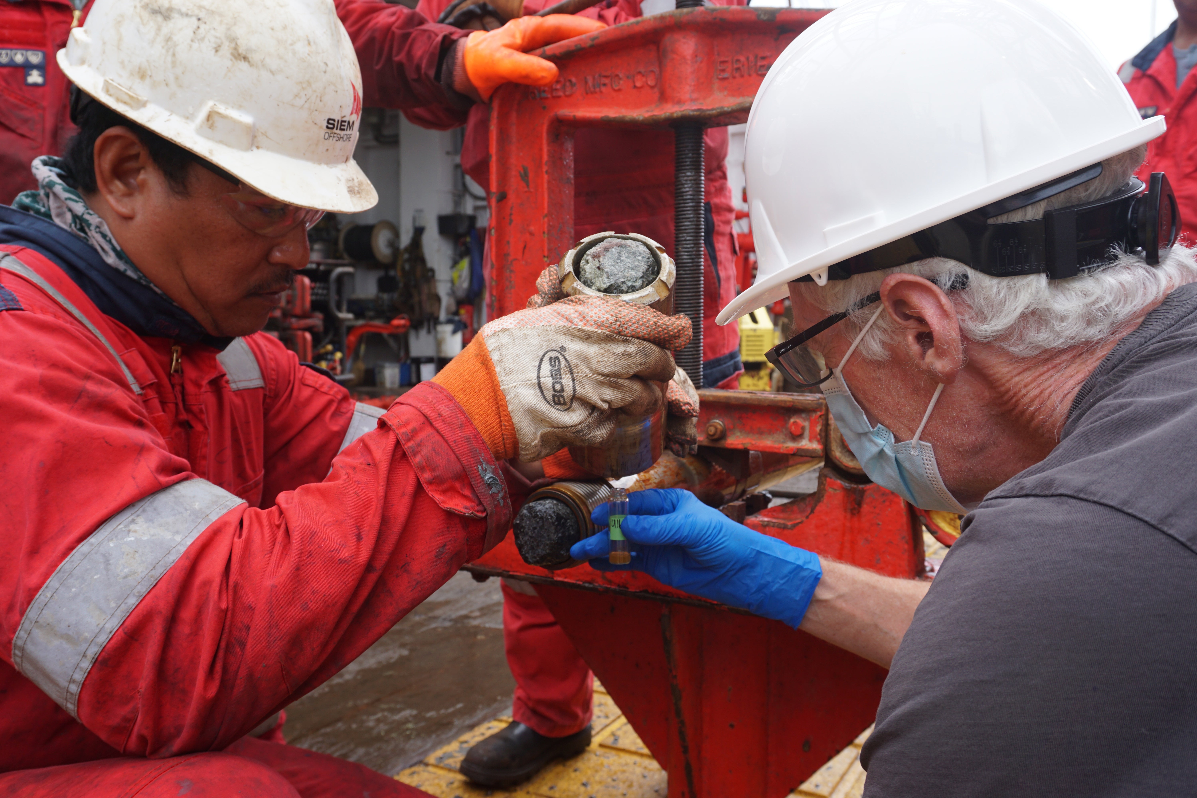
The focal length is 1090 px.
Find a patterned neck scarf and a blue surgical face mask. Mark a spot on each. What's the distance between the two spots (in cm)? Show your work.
Patterned neck scarf: pixel (75, 217), depth ~ 72.0 cm
Blue surgical face mask: pixel (882, 449), depth ~ 66.7 cm
Offset across the image ~ 54.3 cm
Depth offset = 72.0 - 66.7 = 5.3 cm
Total distance = sqrt(offset across the image**2 + depth offset**2) = sqrt(54.3**2 + 5.3**2) = 54.6 cm
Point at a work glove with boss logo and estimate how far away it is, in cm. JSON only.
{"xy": [564, 373], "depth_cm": 68.2}
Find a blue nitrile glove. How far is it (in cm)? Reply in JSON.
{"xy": [709, 554], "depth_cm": 77.1}
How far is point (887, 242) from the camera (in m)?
0.609
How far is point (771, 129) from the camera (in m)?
0.653
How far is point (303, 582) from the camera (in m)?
0.612
